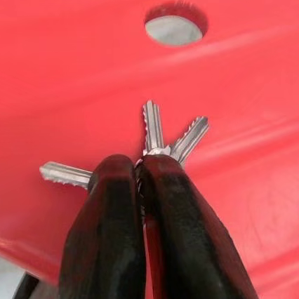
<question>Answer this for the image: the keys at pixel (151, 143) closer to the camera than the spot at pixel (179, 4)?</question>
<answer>Yes.</answer>
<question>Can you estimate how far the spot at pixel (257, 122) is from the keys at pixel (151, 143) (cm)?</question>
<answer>4.8 cm.</answer>
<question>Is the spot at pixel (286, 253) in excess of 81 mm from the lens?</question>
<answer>Yes.</answer>
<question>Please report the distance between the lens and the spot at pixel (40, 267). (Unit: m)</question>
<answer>0.094 m.</answer>
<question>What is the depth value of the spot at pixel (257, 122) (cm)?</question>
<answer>12.4 cm.</answer>
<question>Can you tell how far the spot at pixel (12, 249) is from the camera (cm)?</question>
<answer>9.4 cm.</answer>
